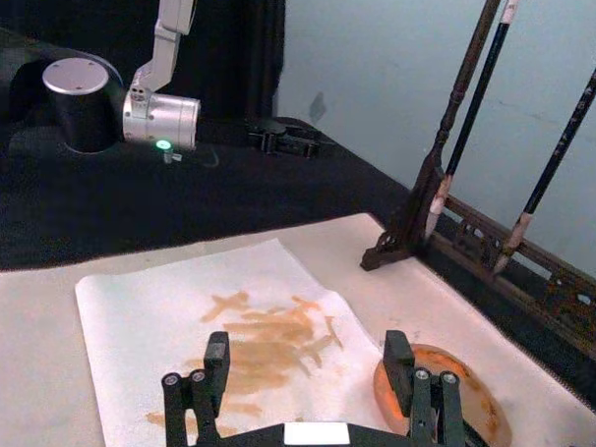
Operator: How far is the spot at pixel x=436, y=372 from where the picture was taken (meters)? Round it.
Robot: About 0.33 meters.
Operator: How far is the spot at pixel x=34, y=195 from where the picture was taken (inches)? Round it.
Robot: It's 20 inches away.
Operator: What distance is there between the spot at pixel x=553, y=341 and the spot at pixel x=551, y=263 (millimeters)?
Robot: Looks like 118 millimeters.
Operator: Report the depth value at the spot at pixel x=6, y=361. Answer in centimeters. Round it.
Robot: It's 30 centimeters away.
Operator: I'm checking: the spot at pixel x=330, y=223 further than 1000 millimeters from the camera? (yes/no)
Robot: No
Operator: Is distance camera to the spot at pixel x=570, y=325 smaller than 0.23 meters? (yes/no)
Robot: No
